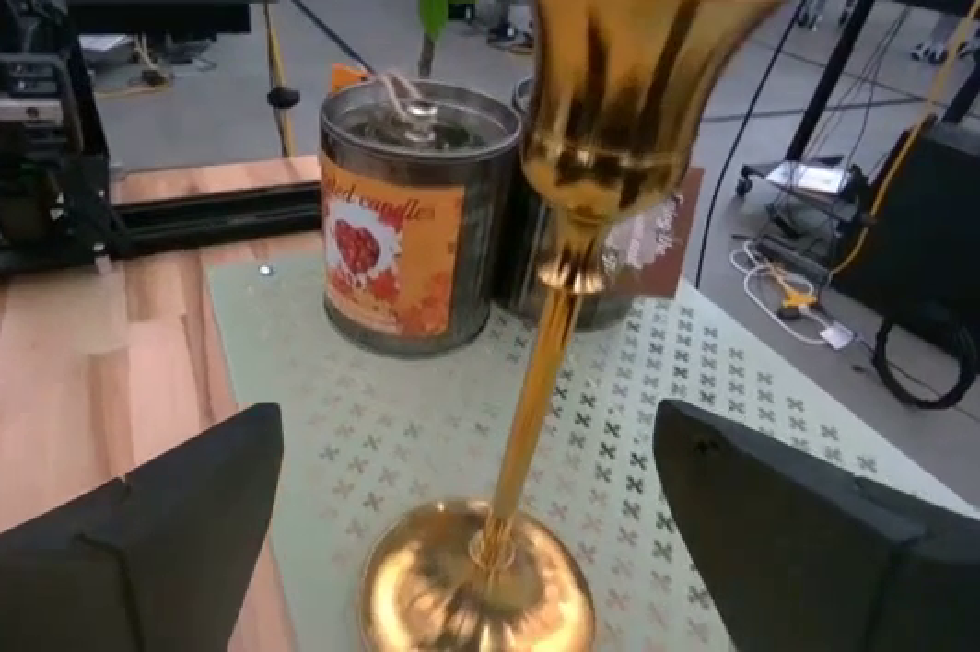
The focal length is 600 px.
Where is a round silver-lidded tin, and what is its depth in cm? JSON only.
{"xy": [417, 164], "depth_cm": 20.1}
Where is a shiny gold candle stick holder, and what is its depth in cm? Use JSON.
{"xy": [476, 586], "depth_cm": 16.2}
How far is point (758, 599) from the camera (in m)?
0.080
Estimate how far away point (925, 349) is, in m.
1.765
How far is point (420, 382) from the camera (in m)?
0.246
